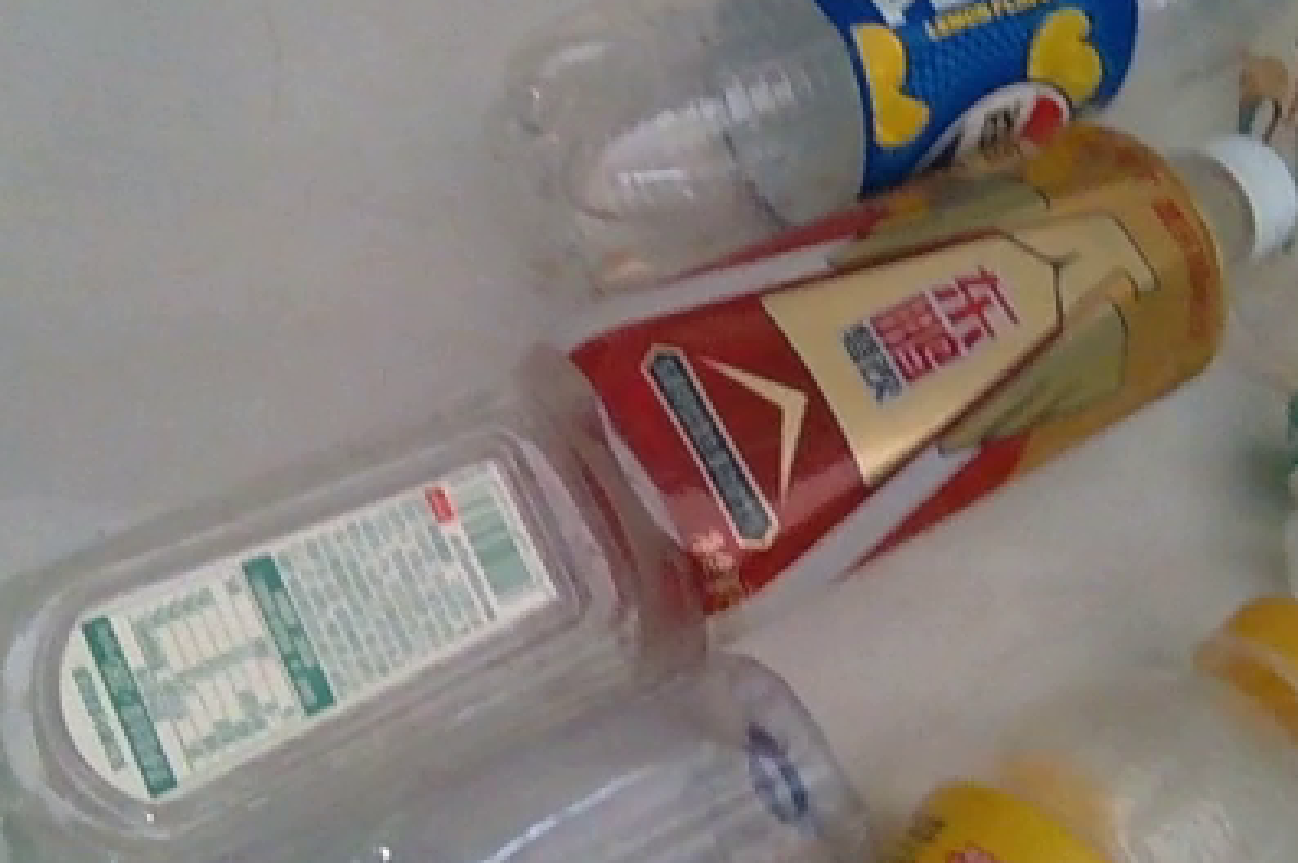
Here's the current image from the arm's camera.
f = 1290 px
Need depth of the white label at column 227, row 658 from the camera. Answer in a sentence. The white label at column 227, row 658 is at a depth of 19.8 centimetres.
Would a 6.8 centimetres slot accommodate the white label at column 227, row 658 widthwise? yes
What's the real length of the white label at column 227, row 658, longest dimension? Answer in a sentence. The real-world length of the white label at column 227, row 658 comes to approximately 7.6 centimetres.
